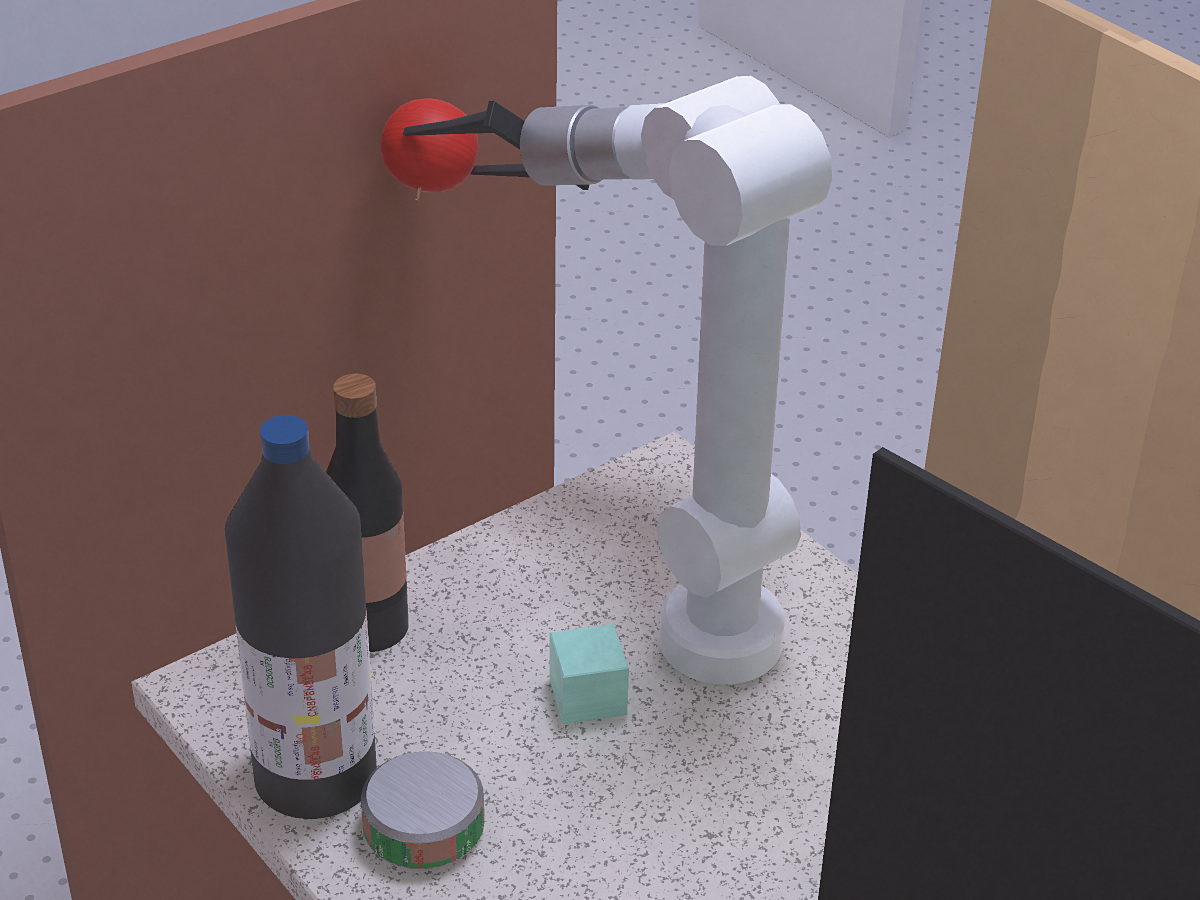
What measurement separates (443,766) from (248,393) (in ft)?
1.45

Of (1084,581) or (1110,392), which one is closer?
(1084,581)

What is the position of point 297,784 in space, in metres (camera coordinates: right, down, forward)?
(-0.210, 0.232, 1.471)

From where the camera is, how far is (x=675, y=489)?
1.79 metres

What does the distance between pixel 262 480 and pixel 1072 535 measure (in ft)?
3.11

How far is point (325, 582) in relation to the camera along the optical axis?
136.5 cm

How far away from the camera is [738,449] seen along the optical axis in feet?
4.89

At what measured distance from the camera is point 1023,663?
1.05 metres

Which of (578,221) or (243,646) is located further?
(578,221)

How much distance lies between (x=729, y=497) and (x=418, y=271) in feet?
1.47

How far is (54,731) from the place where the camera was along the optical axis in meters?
1.84

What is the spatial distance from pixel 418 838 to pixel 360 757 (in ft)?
0.26

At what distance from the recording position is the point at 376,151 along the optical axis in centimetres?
173.7

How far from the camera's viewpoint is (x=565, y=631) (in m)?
1.58

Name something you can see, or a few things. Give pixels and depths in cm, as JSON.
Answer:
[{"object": "bottle", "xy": [375, 506], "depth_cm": 154.4}, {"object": "cube", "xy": [588, 673], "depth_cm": 154.3}]

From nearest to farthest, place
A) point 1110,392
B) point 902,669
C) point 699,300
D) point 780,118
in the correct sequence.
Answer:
point 902,669 → point 780,118 → point 1110,392 → point 699,300

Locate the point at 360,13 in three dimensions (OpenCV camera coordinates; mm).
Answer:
(-187, -341, 1656)

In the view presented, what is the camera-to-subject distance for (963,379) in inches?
81.22
